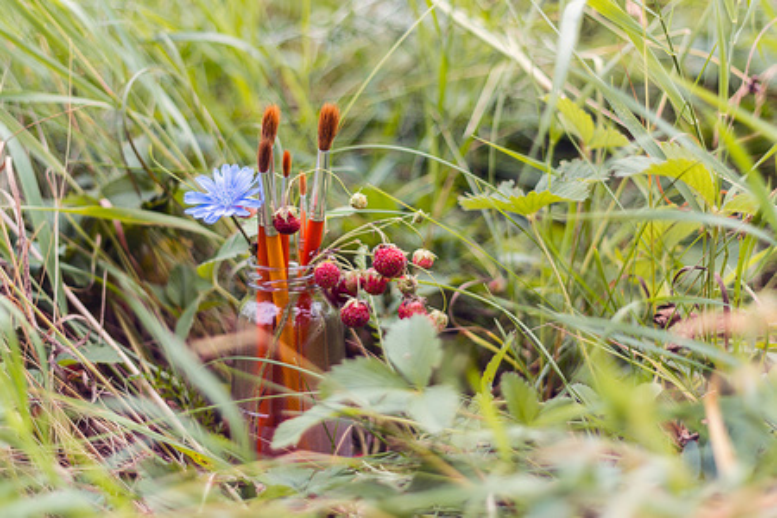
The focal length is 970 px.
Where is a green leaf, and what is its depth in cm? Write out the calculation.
Location: (137, 218)
Edges: (25, 208), (221, 239)
Size in the image = √((221 - 25)² + (239 - 208)²) = 198 px
Physical size ≈ 10.6 cm
Depth = focal length × physical size / size in the image = 970 × 10.6 / 198 = 51.9 cm
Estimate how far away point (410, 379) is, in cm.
34.6
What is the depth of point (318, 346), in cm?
45.9
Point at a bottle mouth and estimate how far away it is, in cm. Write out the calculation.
Location: (282, 280)
Edges: (247, 275), (316, 285)
Size in the image = √((316 - 247)² + (285 - 275)²) = 70 px
Physical size ≈ 3.2 cm
Depth = focal length × physical size / size in the image = 970 × 3.2 / 70 = 44.3 cm
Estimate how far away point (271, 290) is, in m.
0.445
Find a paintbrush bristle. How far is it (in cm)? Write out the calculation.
Location: (327, 126)
Edges: (323, 149), (332, 104)
Size in the image = √((332 - 323)² + (149 - 104)²) = 46 px
Physical size ≈ 2.0 cm
Depth = focal length × physical size / size in the image = 970 × 2.0 / 46 = 42.2 cm
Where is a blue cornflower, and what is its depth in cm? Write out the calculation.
Location: (225, 194)
Edges: (185, 211), (259, 185)
Size in the image = √((259 - 185)² + (211 - 185)²) = 78 px
Physical size ≈ 3.5 cm
Depth = focal length × physical size / size in the image = 970 × 3.5 / 78 = 43.5 cm
